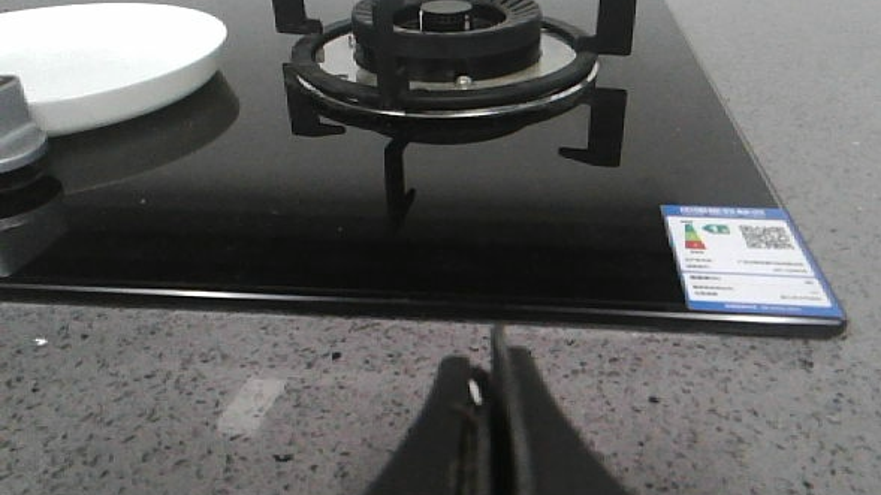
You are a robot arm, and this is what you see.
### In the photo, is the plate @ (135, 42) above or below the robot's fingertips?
Above.

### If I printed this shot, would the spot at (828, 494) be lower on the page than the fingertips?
Yes.

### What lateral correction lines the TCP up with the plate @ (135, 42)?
Left by 21.0 centimeters.

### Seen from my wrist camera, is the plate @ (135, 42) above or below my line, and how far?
Up by 0.8 centimeters.

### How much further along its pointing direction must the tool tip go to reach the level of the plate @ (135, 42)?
35.5 centimeters.

